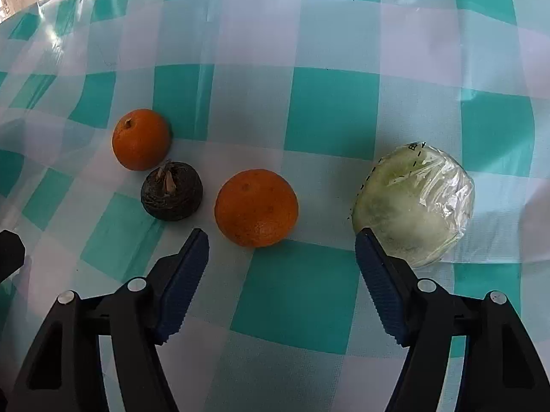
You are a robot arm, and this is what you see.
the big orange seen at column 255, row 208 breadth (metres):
0.041
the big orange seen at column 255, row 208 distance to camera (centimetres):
12.0
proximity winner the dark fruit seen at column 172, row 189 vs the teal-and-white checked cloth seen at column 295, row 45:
dark fruit
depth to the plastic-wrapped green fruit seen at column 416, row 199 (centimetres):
10.7
